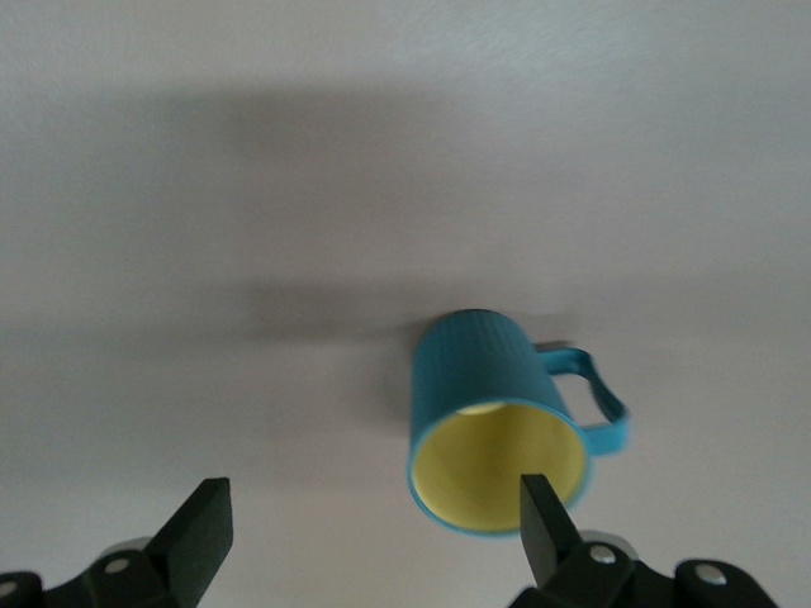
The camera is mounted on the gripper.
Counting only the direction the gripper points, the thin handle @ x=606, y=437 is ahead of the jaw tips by 7 centimeters.
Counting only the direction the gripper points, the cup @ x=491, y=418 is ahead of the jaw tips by 14 centimeters.
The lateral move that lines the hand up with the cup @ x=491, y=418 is 6 centimeters right.
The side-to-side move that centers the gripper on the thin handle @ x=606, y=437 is 10 centimeters right.
